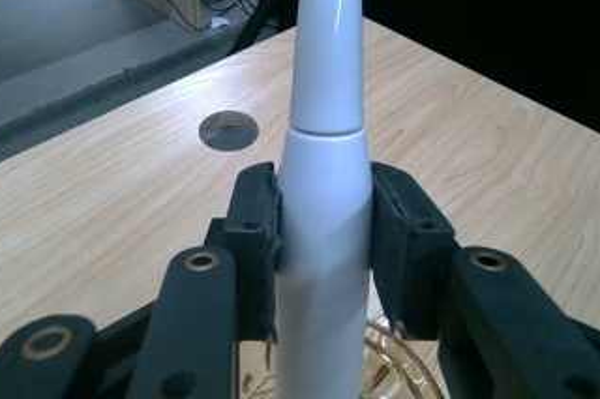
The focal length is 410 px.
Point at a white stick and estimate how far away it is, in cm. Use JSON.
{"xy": [325, 169], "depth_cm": 8.9}
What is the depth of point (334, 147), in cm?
8.8
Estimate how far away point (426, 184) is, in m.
0.312
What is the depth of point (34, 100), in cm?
124.8
